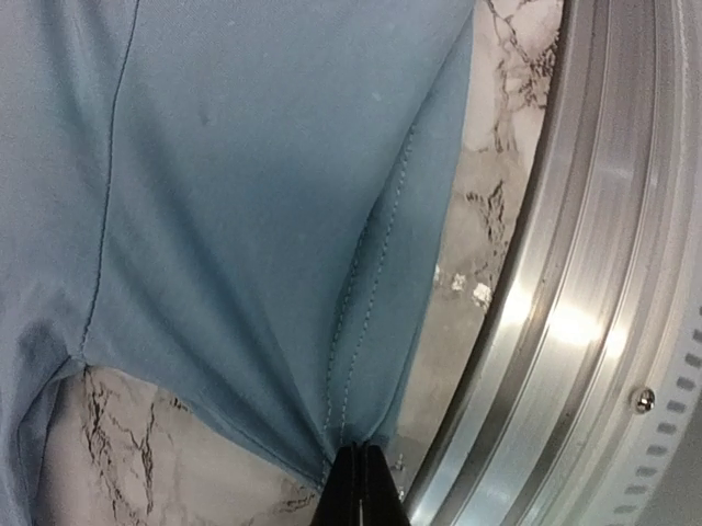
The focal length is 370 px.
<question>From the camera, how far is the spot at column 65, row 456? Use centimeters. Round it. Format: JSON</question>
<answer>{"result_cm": 10}</answer>
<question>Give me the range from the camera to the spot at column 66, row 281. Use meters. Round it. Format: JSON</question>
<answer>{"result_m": 0.09}</answer>
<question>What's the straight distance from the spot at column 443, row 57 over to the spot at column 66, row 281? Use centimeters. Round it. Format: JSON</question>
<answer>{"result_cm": 13}</answer>
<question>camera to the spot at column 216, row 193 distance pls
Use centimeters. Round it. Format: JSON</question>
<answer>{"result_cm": 9}</answer>
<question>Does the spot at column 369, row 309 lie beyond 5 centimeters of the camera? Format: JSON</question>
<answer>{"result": true}</answer>
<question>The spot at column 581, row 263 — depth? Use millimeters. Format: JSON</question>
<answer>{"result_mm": 104}</answer>
